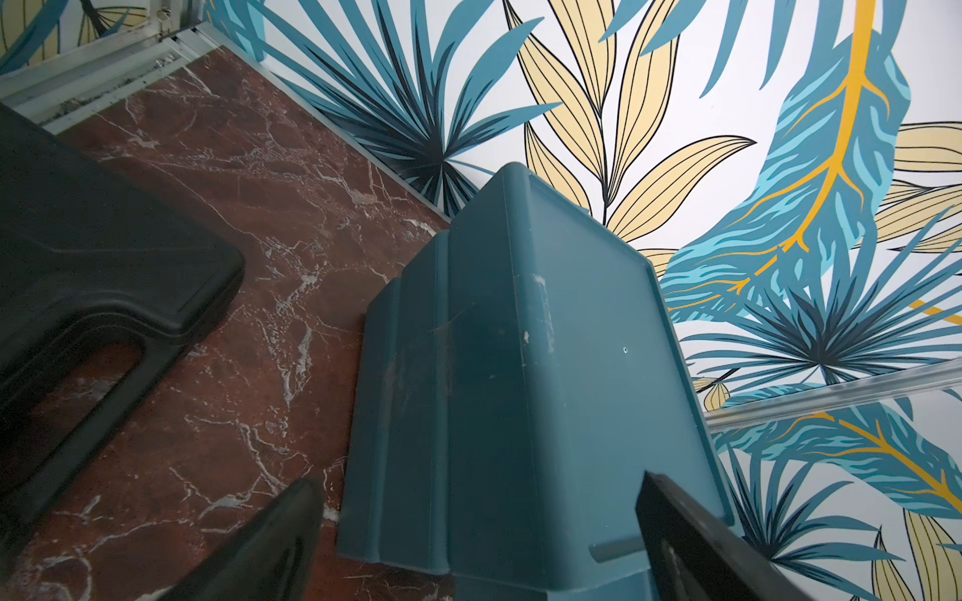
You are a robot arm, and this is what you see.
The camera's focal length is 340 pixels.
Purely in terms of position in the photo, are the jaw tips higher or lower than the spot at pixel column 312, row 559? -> In the photo, the jaw tips appear higher than the spot at pixel column 312, row 559.
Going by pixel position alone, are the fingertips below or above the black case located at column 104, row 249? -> The fingertips appear below the black case located at column 104, row 249 in the camera image.
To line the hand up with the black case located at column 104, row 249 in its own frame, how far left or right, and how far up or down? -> It's 21.5 centimetres left and 2.5 centimetres up.
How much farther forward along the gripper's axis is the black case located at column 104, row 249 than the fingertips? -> Around 12.1 centimetres forward.
